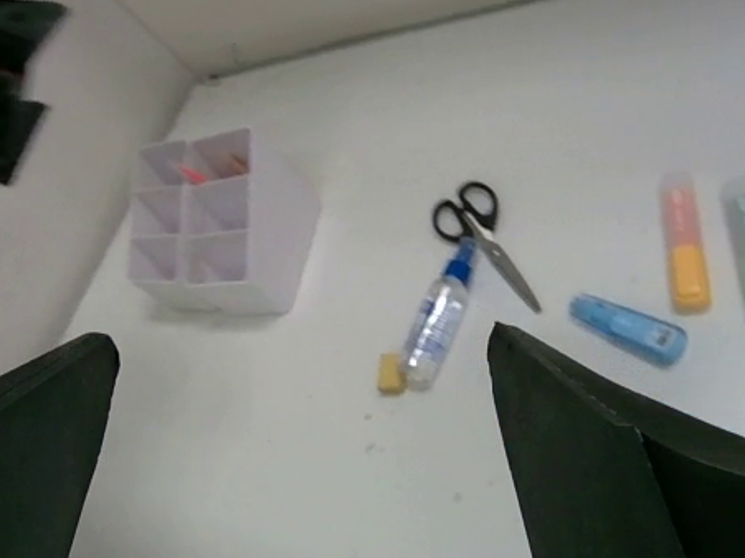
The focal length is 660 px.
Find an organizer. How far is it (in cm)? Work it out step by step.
Position in the image: (223, 217)
Edges: (222, 311), (227, 132)
Apparent size = sqrt((227 - 222)^2 + (311 - 132)^2) = 179 px
Physical size: about 19.0 cm
Depth = focal length * physical size / apparent size = 660 * 19.0 / 179 = 70.1 cm
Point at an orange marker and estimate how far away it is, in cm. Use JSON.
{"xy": [689, 278], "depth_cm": 45.4}
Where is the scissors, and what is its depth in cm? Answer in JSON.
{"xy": [469, 217], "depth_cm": 60.5}
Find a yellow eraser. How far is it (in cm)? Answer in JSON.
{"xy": [392, 382], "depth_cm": 55.4}
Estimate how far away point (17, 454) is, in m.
0.102
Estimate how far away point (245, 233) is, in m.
0.650
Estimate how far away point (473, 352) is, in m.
0.538
